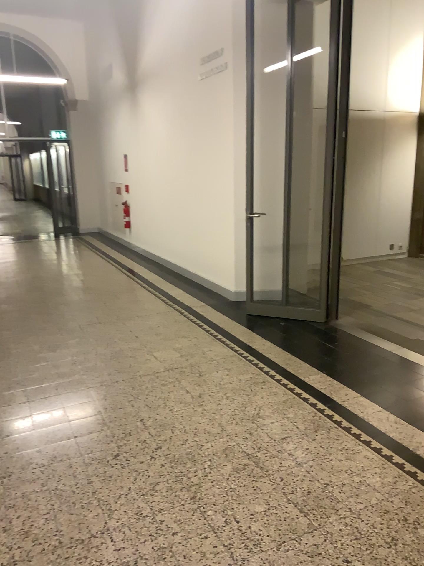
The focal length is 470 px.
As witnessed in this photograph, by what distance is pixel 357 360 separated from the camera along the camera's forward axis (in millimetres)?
3719

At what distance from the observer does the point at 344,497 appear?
86.3 inches

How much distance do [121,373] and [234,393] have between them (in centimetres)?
90

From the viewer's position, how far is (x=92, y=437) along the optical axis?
2.71 meters

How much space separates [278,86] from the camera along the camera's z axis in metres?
4.25

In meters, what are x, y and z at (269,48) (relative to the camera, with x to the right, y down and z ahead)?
(0.52, -2.04, 4.23)

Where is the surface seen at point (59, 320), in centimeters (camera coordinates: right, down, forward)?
(-152, 44, 472)

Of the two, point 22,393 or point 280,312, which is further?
point 280,312

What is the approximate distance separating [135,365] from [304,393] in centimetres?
134

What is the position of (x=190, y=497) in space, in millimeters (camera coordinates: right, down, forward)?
(-99, 1036, 2213)

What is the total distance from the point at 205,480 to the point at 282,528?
47cm

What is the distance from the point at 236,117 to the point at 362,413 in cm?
300

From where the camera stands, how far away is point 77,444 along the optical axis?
8.68ft

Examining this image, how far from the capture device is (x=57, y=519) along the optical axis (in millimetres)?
2096

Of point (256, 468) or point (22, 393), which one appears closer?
point (256, 468)

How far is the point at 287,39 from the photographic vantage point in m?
4.14

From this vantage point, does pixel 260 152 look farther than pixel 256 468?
Yes

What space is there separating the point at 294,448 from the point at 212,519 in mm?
690

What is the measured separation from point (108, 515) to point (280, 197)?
10.7 ft

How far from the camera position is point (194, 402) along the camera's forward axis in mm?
3105

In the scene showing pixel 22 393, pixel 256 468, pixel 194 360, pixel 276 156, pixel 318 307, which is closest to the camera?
pixel 256 468

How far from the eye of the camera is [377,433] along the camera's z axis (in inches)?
106

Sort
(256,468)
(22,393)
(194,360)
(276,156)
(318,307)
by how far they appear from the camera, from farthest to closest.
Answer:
(318,307) → (276,156) → (194,360) → (22,393) → (256,468)
